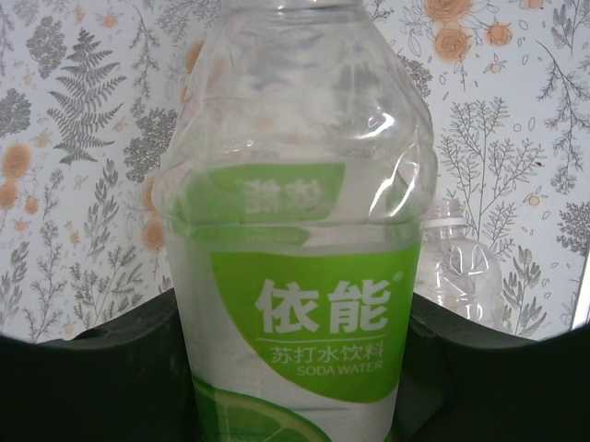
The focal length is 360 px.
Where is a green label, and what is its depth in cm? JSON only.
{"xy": [324, 318], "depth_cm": 6.8}
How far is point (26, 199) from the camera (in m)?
0.41
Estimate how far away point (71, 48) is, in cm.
41.0
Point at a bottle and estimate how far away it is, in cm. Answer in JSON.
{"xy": [323, 255], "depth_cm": 6.4}
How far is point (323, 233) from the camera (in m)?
0.07
